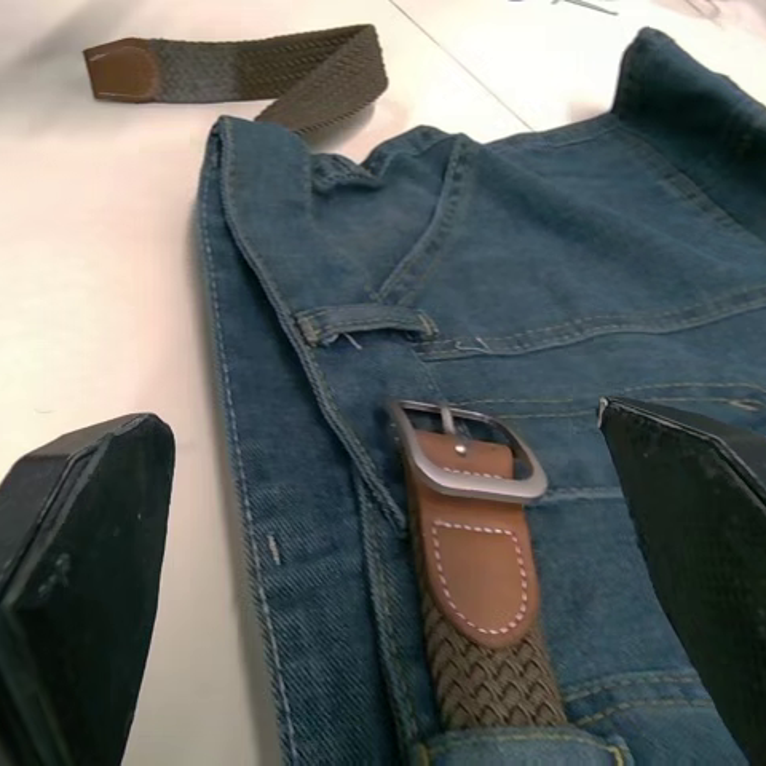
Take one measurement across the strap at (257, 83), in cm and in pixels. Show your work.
True size: about 14.9 cm
Endpoints: (95, 92), (385, 76)
Size in pixels = sqrt((385 - 95)^2 + (92 - 76)^2) = 290 px
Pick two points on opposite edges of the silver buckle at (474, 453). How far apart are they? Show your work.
True size: about 3.9 cm
Endpoints: (402, 444), (539, 463)
Size in pixels = sqrt((539 - 402)^2 + (463 - 444)^2) = 138 px
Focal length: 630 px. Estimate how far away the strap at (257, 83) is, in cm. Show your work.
Depth = focal length * true size / size in pixels = 630 * 14.9 / 290 = 32.4 cm
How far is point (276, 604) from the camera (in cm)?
14.7
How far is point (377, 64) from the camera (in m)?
0.323
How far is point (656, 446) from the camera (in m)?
0.086
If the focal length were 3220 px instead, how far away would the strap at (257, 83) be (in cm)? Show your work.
Depth = focal length * true size / size in pixels = 3220 * 14.9 / 290 = 165.4 cm
